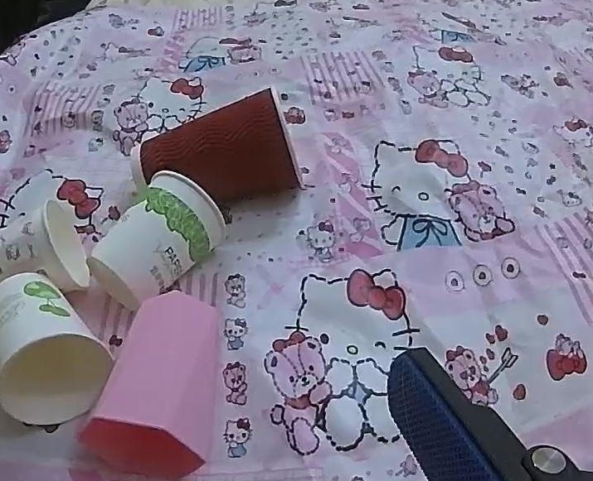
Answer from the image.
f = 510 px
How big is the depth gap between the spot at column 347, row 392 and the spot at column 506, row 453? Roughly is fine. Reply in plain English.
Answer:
Roughly 22 cm.
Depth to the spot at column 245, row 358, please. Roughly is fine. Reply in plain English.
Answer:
The spot at column 245, row 358 sits about 32 cm away.
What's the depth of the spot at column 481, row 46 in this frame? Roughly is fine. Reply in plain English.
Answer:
61 cm from the camera.
